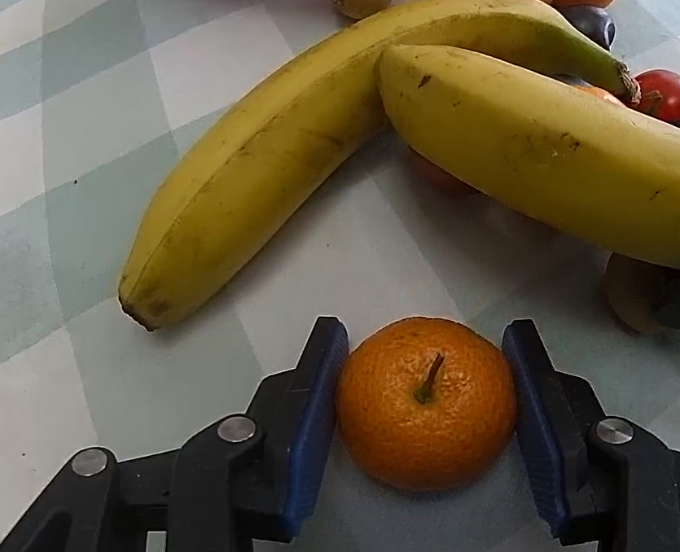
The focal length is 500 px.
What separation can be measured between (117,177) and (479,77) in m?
0.124

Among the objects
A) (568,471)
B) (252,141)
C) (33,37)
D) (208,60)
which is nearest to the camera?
(568,471)

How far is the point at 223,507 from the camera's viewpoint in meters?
0.067

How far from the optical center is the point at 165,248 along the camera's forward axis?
0.116 meters

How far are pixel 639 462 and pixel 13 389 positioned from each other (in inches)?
6.41

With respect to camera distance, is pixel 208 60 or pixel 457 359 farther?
pixel 208 60

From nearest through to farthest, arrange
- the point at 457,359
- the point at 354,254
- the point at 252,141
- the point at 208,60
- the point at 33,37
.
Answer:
1. the point at 457,359
2. the point at 252,141
3. the point at 354,254
4. the point at 208,60
5. the point at 33,37

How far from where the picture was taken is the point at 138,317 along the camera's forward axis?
4.71 inches

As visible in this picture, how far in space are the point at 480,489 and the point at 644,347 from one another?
0.059 metres

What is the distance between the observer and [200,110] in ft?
0.553

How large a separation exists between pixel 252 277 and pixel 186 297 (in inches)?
0.88

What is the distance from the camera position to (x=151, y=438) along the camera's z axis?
0.406 ft

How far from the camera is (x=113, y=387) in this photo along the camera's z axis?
0.427ft

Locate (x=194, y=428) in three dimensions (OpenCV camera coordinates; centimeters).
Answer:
(-3.9, 4.0, 12.4)

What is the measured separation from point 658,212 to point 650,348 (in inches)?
2.09

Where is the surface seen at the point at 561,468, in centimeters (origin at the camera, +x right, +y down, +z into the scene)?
(3.4, 3.3, 7.2)

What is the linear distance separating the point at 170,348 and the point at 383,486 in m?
0.067

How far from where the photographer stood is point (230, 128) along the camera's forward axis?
12.4 centimetres

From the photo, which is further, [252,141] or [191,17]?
[191,17]

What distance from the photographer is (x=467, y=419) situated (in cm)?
9.3

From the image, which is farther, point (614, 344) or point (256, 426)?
point (614, 344)

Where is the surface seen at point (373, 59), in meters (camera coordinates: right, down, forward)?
(0.008, -0.059, 0.129)

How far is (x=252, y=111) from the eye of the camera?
0.125m
